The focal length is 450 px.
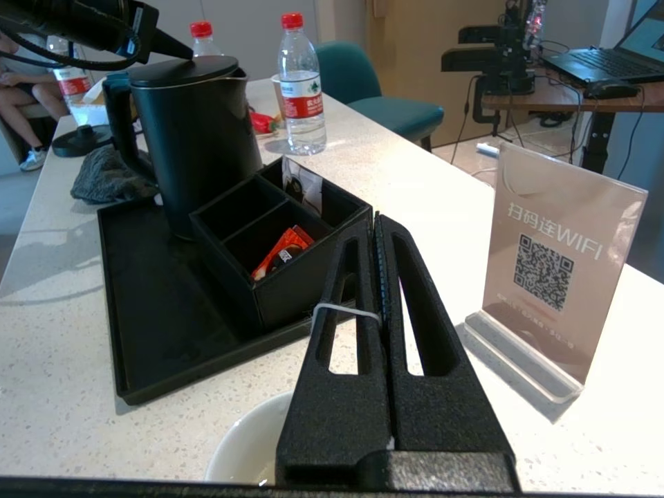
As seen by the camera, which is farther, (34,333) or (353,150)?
(353,150)

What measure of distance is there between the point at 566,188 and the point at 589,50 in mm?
1286

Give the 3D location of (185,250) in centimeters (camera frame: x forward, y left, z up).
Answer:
(53.7, 17.6, -0.2)

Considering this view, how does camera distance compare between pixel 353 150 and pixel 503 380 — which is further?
pixel 353 150

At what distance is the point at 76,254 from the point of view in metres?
0.560

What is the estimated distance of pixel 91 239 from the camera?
0.591 m

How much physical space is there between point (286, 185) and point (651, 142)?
137.5 cm

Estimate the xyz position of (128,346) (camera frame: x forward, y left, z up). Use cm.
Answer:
(40.6, 18.4, -8.9)

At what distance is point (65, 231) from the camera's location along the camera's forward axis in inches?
24.25

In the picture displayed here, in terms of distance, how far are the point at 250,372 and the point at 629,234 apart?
28.4 centimetres

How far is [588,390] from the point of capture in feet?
1.026

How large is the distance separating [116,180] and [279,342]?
0.421 metres

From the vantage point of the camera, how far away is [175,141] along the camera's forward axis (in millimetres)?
488

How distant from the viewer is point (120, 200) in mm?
657

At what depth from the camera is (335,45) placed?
1.744 metres

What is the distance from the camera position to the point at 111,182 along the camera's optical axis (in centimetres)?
65.1

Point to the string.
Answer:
[341,308]

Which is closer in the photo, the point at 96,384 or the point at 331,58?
the point at 96,384
